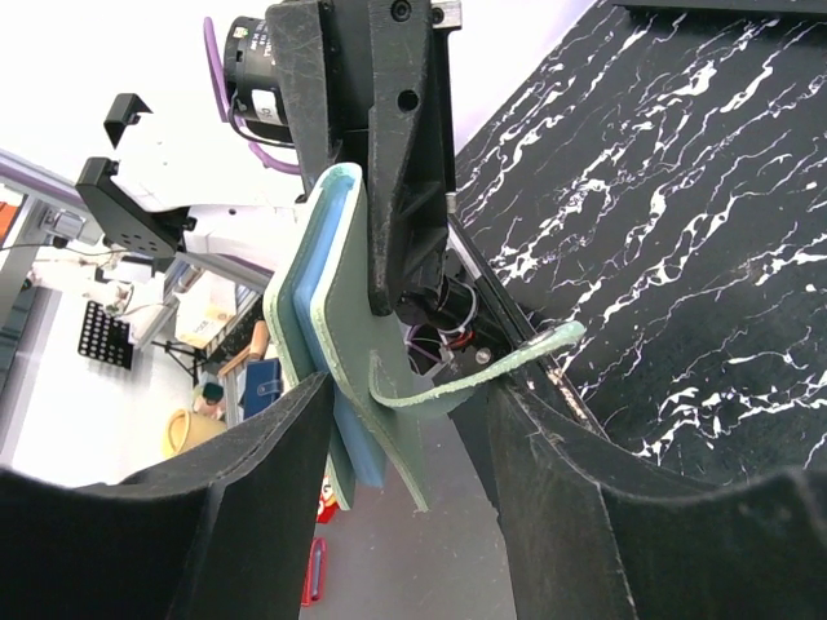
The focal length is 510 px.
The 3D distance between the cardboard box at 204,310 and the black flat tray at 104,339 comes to 198.8 cm.
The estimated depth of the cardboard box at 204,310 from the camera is 104.2 cm.
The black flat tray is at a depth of 262.8 cm.
